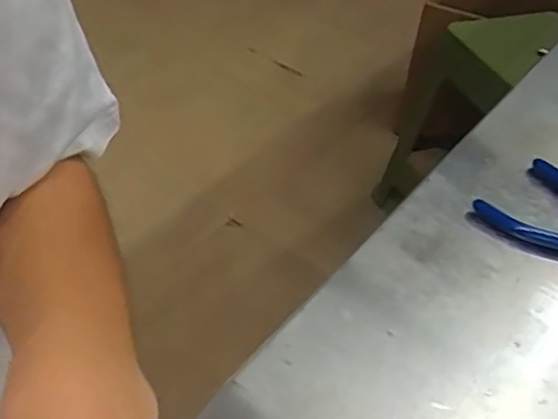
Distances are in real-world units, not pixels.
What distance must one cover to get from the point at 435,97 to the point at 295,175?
388 mm

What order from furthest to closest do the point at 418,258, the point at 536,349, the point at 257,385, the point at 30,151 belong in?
1. the point at 257,385
2. the point at 418,258
3. the point at 536,349
4. the point at 30,151

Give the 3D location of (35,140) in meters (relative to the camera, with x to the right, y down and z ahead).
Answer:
(-0.113, -0.033, 0.305)

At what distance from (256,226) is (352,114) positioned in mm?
469

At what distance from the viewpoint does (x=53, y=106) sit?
0.999 ft

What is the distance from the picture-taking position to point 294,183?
56.21 inches

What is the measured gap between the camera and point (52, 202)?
0.324 meters

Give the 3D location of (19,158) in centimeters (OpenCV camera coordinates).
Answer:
(-11.9, -2.4, 30.2)

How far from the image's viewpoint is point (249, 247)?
4.340 feet

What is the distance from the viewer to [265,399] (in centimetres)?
74.6

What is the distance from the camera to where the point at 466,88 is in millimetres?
1073

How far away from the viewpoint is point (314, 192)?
1408mm

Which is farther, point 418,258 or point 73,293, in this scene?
point 418,258

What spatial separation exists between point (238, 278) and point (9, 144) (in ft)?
3.391

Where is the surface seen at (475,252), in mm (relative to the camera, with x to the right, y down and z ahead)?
(126, 28, 402)

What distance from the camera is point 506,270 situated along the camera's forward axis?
1.293 ft

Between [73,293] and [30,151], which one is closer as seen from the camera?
[73,293]

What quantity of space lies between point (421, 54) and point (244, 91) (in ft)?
2.072

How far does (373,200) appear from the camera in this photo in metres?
1.361

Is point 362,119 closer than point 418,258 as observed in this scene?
No

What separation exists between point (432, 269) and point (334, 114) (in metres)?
1.225

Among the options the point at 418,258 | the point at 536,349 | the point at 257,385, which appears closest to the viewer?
the point at 536,349

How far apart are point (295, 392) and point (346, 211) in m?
0.664
